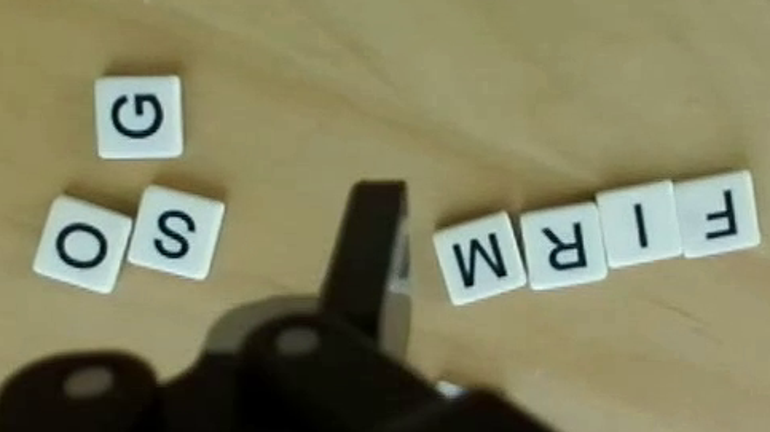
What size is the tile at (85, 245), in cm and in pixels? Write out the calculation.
Physical size ≈ 1.9 cm
Edges: (43, 232), (124, 257)
Apparent size = √((124 − 43)² + (257 − 232)²) = 85 px
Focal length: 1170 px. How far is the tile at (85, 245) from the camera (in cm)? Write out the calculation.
Distance = focal length × physical size / apparent size = 1170 × 1.9 / 85 = 26.2 cm
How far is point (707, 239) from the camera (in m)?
0.28
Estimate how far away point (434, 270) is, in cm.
28.3
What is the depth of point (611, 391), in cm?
29.0
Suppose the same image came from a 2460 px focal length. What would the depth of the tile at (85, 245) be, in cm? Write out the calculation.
Distance = focal length × physical size / apparent size = 2460 × 1.9 / 85 = 55.0 cm
